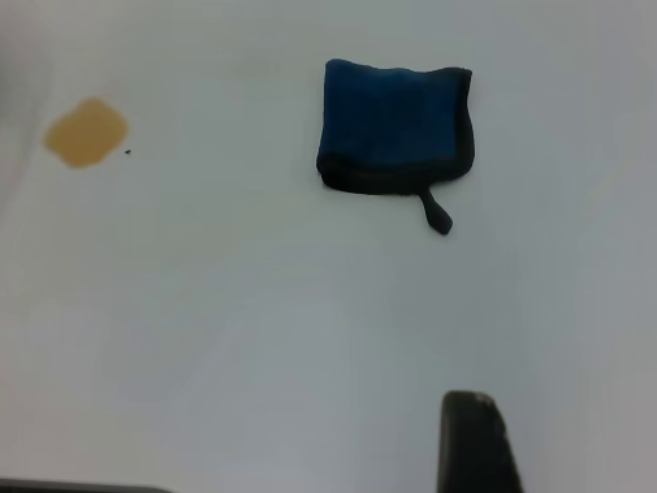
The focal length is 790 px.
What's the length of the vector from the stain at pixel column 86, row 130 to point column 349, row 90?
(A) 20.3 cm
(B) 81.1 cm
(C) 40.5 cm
(A)

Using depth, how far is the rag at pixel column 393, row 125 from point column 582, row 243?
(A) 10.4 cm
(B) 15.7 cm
(B)

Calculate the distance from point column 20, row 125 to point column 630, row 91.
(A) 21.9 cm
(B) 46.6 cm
(B)

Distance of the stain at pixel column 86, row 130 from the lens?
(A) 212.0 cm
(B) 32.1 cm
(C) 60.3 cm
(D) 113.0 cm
(C)

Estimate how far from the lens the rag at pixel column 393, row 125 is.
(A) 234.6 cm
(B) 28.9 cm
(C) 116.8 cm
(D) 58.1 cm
(D)

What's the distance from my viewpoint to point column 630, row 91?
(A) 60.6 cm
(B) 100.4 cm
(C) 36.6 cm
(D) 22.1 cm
(A)

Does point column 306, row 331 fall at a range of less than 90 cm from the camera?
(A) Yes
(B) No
(A)

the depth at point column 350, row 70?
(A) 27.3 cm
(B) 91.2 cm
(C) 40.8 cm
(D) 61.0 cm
(D)

